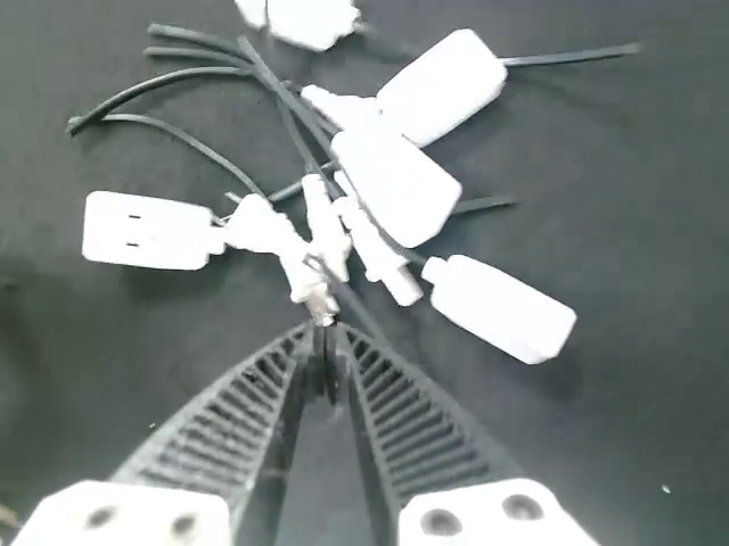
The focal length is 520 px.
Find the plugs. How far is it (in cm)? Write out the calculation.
Location: (325, 221)
Opposite edges: (311, 230), (342, 225)
Size in the image = √((342 - 311)² + (230 - 225)²) = 31 px
True size ≈ 1.4 cm
Distance = focal length · true size / size in the image = 520 · 1.4 / 31 = 23.5 cm
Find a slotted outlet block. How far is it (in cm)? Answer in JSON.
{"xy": [142, 231], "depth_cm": 22.3}
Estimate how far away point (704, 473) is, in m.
0.199
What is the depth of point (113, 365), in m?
0.235
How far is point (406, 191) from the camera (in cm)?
21.1
